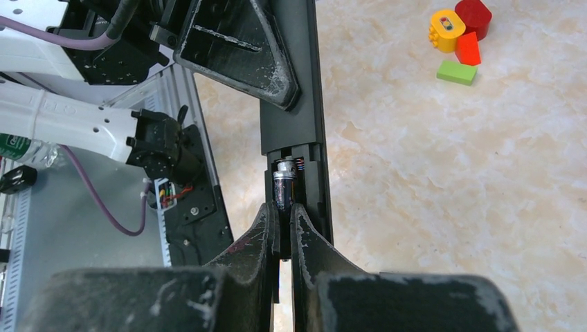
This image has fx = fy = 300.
please estimate depth for point (67, 86)
Answer in centimetres. 62.6 cm
Estimate how far from the lens point (276, 93) is. Answer in centimetres. 15.1 cm
What distance separates point (199, 189) from the camera? Answer in centimetres. 53.0 cm
So how far away from us is point (152, 106) in this picture? Answer in centimetres. 67.6 cm
Which is further into the scene, point (237, 307) or point (176, 194)? point (176, 194)
Say the depth of point (430, 28). Answer in centimetres. 47.5 cm
Between point (237, 307) and point (67, 86), how far is it? Answer in centimetres. 77.2 cm
